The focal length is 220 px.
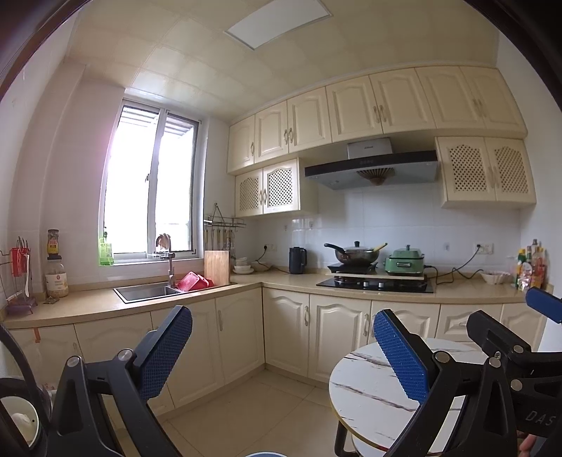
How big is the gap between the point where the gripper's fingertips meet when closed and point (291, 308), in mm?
1494

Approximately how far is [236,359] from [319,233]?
4.276ft

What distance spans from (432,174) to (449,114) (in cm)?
48.9

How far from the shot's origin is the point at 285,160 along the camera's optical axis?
6.210ft

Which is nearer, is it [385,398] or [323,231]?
[385,398]

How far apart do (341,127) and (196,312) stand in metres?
1.63

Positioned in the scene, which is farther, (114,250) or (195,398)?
(114,250)

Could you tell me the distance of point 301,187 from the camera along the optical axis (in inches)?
72.99

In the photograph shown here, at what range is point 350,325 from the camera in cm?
132.4

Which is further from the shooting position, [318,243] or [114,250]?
[318,243]

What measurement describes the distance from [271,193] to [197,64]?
1364mm

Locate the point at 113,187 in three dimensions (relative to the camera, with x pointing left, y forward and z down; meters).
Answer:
(1.297, 1.308, -0.456)

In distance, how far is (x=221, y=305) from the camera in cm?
133.6

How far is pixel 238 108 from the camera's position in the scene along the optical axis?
6.506 feet

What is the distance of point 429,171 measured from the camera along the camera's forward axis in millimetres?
1249

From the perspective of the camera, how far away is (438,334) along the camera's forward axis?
1.00 meters

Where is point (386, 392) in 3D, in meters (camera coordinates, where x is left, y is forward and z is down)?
(-0.249, 0.411, 0.349)

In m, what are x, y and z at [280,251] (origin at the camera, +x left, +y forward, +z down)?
(0.019, 2.283, 0.046)

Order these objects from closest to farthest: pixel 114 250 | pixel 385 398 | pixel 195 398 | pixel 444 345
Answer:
1. pixel 385 398
2. pixel 444 345
3. pixel 195 398
4. pixel 114 250

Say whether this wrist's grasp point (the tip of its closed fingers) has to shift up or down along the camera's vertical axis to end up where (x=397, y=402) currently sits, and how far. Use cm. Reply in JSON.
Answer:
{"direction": "down", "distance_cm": 31.6}

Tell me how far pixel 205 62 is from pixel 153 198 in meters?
1.22

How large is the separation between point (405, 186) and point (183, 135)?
2.12 metres

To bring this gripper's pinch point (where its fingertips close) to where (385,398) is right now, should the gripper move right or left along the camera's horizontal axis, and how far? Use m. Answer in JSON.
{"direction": "right", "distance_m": 0.238}

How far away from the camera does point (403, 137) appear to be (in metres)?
1.31

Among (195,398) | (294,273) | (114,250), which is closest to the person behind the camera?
(195,398)

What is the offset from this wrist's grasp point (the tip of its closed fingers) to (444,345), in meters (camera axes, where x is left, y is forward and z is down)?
(-0.548, 0.424, 0.301)

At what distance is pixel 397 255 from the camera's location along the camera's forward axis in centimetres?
126.6
